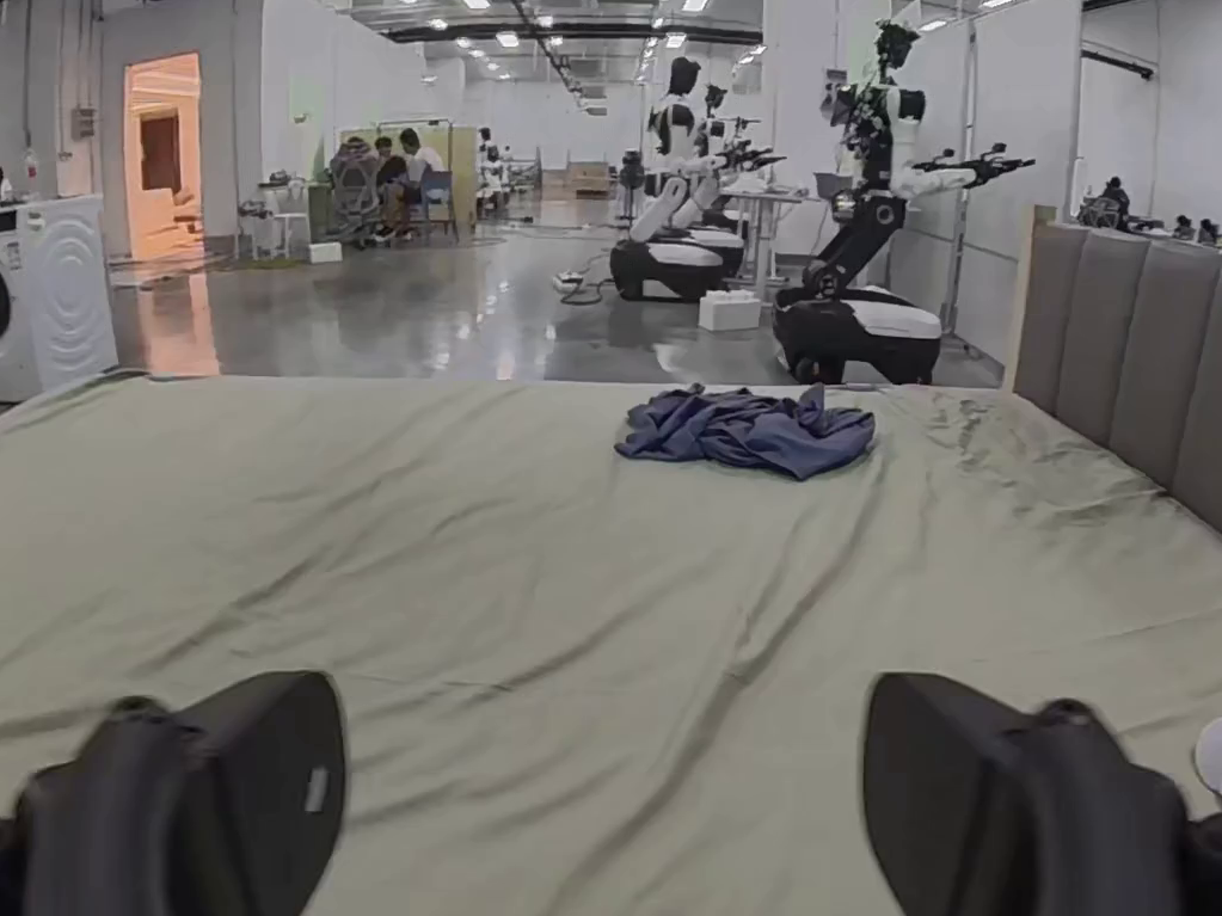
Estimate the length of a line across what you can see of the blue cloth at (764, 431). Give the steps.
Real span ≈ 34.4 cm
Endpoints: (631, 429), (874, 434)
Span in the image = √((874 − 631)² + (434 − 429)²) = 243 px
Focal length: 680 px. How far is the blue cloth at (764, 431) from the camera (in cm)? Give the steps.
Depth = focal length × real span / span in the image = 680 × 34.4 / 243 = 96.3 cm
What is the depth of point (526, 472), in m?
0.85
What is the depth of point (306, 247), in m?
6.11
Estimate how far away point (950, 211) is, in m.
3.34
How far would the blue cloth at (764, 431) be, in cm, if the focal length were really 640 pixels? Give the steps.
Depth = focal length × real span / span in the image = 640 × 34.4 / 243 = 90.6 cm
